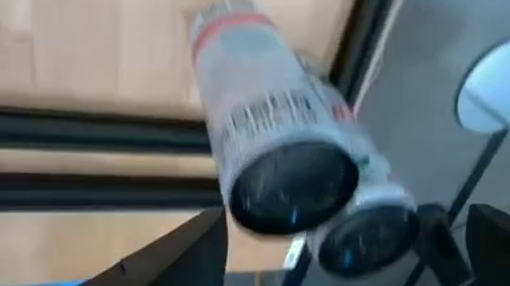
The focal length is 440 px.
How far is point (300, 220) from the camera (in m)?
0.192
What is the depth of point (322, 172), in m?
0.181
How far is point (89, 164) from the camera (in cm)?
31.4
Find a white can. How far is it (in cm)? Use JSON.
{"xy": [281, 149], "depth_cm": 16.7}
